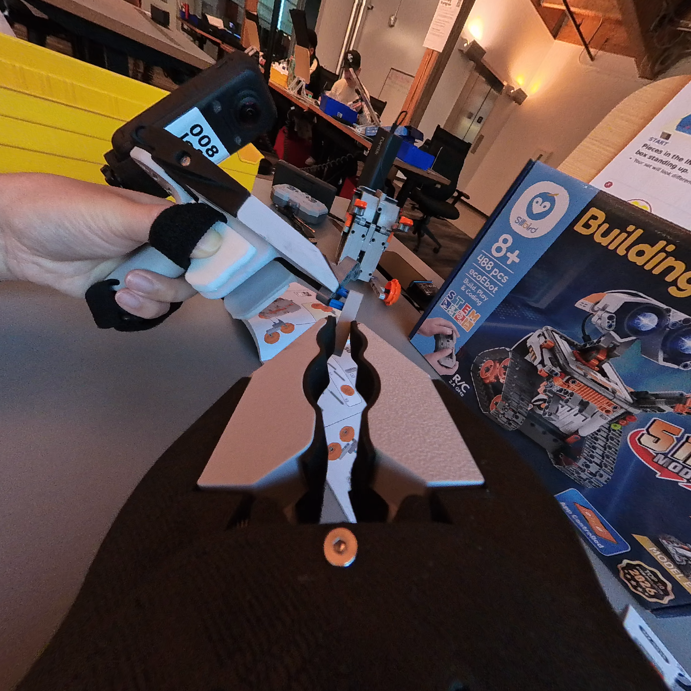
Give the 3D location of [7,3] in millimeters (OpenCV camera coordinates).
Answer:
(-1020, -1030, 874)

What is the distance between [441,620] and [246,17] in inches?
204.95

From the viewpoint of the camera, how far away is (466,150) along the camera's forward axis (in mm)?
2897

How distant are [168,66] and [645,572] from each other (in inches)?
74.11

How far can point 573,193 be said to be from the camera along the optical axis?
235 millimetres

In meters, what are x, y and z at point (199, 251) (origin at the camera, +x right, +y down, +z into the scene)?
(-0.078, -0.050, 0.154)

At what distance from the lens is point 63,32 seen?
1082 mm

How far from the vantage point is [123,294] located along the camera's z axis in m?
0.173

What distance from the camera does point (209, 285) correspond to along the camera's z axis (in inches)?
6.08

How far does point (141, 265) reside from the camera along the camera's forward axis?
0.178m

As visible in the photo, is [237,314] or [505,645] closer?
[505,645]

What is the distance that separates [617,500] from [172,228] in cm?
37.1

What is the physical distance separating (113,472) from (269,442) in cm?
15.7

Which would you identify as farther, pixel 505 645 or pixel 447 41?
pixel 447 41

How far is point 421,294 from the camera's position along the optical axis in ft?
1.653

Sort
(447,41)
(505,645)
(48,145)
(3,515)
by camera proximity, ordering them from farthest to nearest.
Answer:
(447,41) > (48,145) > (3,515) > (505,645)

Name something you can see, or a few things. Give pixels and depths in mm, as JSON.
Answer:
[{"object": "robot kit box", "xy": [560, 336], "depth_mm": 253}, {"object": "yellow bin", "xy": [56, 112], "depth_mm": 269}, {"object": "orange wheel", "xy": [391, 291], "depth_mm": 416}]

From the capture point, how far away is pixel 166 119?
0.186m
